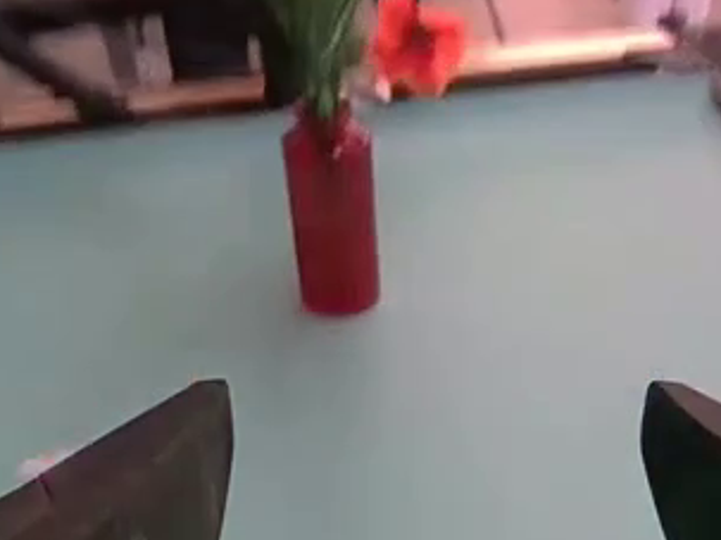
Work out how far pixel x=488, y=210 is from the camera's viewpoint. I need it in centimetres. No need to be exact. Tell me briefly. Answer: The estimated depth of pixel x=488, y=210 from the camera is 57 centimetres.
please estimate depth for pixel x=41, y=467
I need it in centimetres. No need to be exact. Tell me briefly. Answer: The depth of pixel x=41, y=467 is 40 centimetres.
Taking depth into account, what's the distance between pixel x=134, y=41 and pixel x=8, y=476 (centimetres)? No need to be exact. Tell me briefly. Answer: A string stretched from pixel x=134, y=41 to pixel x=8, y=476 would measure 73 centimetres.
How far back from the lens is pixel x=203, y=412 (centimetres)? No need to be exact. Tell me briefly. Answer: Pixel x=203, y=412 lies at roughly 9 centimetres from the camera.
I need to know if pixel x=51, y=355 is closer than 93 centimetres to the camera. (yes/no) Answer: Yes.
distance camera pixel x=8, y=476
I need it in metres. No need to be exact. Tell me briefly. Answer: In camera coordinates, pixel x=8, y=476 has a depth of 0.40 metres.
